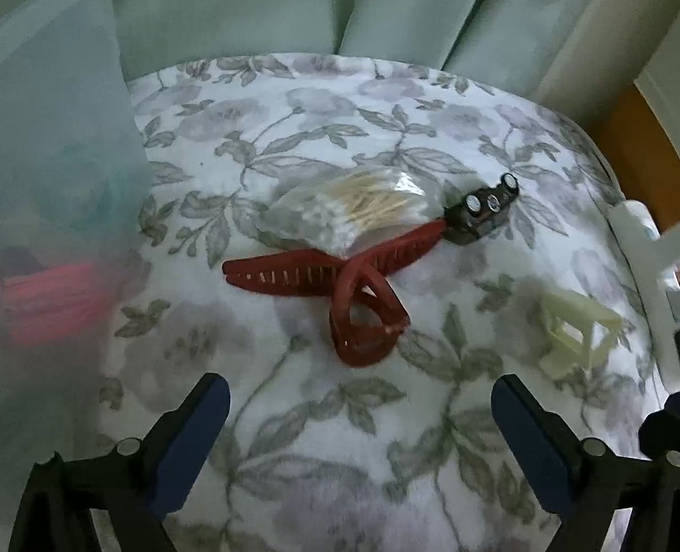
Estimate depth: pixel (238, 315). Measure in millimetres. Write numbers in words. one hundred seventy-five millimetres
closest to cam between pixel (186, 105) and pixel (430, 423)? pixel (430, 423)
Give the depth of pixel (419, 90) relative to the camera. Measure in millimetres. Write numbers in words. two hundred ninety-five millimetres
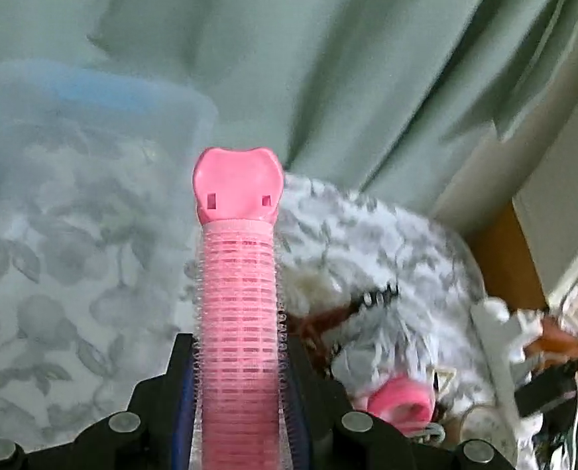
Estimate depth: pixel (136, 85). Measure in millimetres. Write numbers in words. three hundred seven millimetres
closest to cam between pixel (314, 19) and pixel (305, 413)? pixel (305, 413)
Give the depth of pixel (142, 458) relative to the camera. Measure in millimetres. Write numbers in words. sixty-nine millimetres
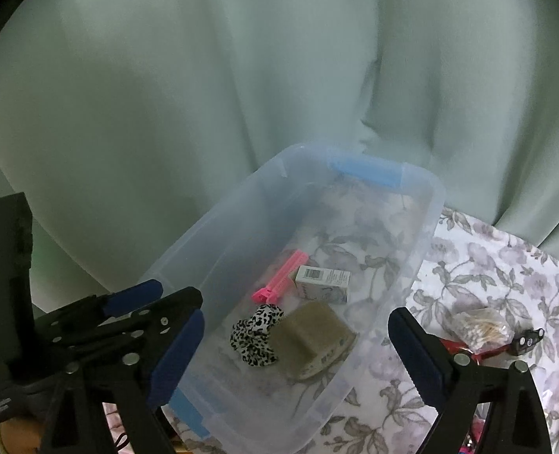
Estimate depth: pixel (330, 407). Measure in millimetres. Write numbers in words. one hundred eight millimetres
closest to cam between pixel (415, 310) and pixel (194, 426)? pixel (194, 426)
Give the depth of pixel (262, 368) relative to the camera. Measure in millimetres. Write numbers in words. two hundred seventy-eight millimetres
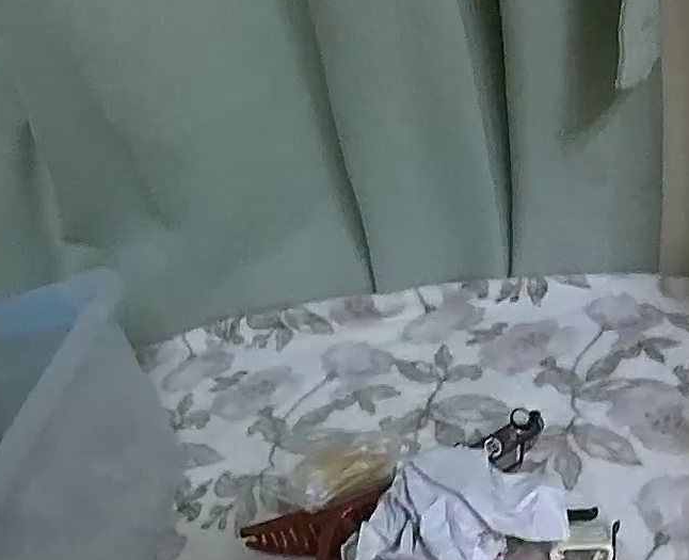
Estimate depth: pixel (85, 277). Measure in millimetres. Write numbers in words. four hundred seventeen millimetres
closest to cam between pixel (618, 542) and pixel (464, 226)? pixel (618, 542)
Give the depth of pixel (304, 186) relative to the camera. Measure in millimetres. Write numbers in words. five hundred thirty-two millimetres
